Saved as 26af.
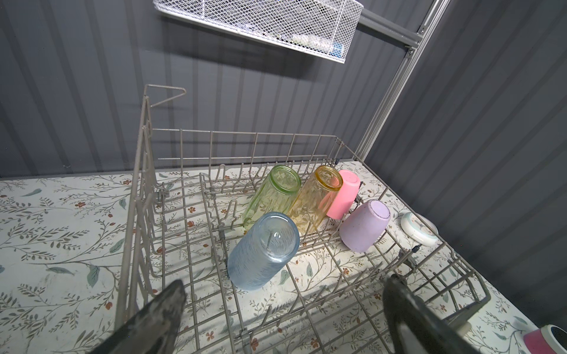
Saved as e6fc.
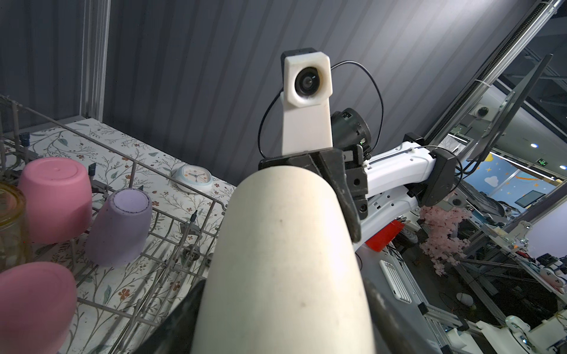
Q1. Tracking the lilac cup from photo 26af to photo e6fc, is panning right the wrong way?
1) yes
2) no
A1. 1

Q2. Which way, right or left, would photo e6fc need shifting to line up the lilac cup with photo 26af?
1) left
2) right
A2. 2

